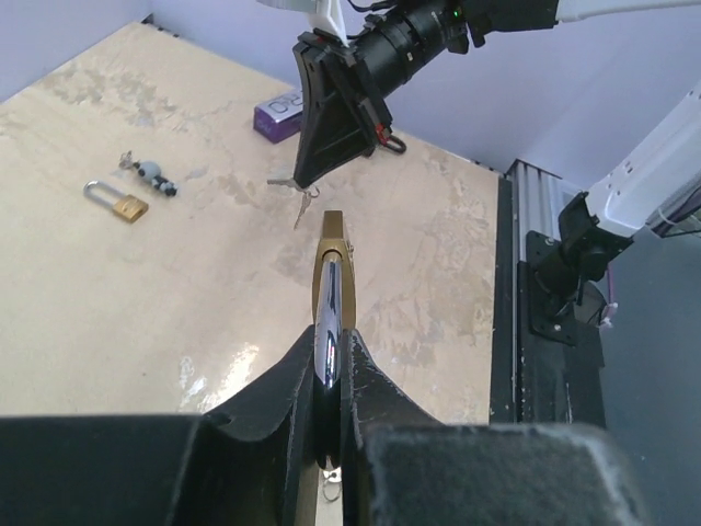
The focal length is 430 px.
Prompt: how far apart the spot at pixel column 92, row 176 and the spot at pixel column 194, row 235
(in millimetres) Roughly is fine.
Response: approx. 146 mm

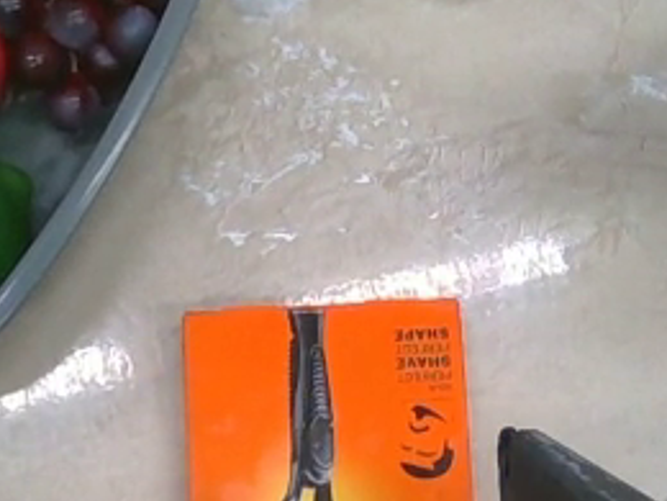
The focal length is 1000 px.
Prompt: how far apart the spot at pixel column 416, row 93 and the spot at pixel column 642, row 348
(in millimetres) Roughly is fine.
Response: approx. 130 mm

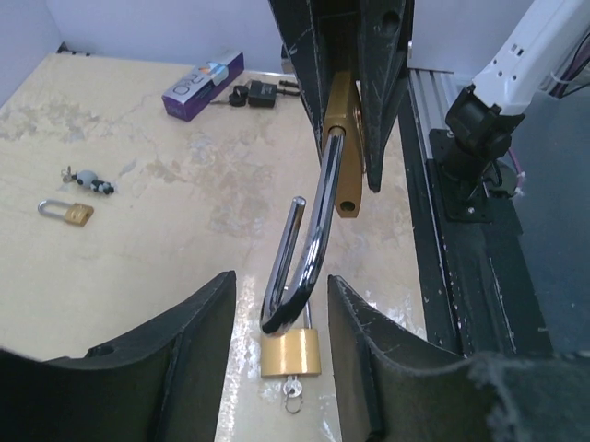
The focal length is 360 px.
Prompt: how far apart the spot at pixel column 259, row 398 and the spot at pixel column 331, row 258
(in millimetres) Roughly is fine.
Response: approx. 197 mm

